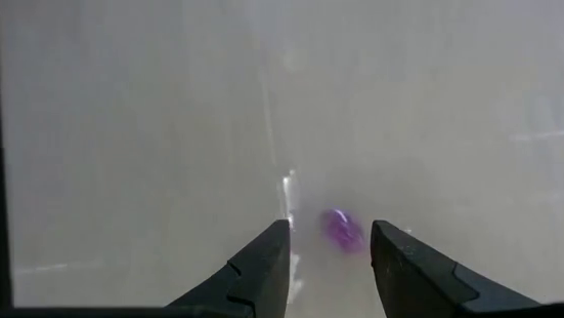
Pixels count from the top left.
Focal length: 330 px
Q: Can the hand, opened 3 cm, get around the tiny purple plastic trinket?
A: yes
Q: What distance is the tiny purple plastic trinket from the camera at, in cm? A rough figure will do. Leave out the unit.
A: 16
